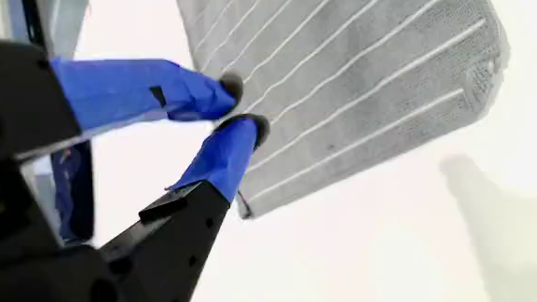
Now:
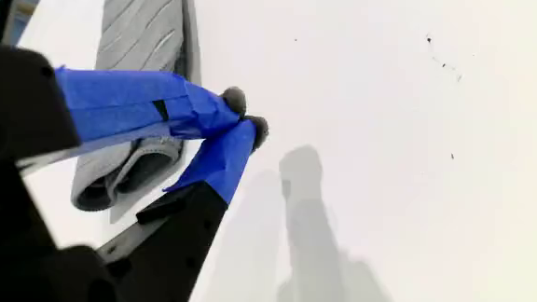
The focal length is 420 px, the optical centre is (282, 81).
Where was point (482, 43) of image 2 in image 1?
out of view
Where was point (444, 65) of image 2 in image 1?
out of view
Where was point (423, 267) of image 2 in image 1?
out of view
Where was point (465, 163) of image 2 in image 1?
out of view
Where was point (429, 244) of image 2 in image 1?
out of view
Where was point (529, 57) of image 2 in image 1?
out of view
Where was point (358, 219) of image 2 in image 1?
out of view
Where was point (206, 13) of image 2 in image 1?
out of view
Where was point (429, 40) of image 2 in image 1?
out of view
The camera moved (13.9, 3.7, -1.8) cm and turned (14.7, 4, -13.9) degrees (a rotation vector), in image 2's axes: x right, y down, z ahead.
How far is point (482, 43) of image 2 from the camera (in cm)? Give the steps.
Same point in image 1: out of view, so can't triangulate
Estimated depth ≈ 13.1 cm
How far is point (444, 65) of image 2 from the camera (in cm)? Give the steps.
Same point in image 1: out of view, so can't triangulate
Estimated depth ≈ 13.8 cm
